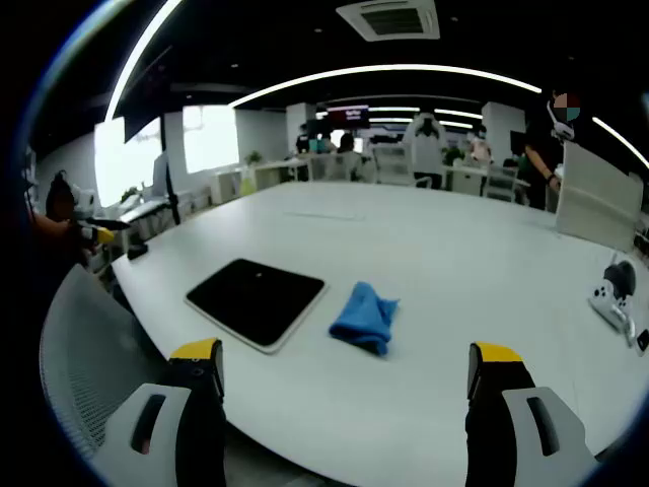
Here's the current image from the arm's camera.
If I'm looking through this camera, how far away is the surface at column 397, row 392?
0.6 feet

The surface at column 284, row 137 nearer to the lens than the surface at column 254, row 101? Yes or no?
no

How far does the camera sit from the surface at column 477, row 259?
1.3 feet

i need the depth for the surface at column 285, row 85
12.0 feet

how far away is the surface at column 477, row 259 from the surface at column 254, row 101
21.3 feet

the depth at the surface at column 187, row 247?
1.7 feet

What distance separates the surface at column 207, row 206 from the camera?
14.1 feet

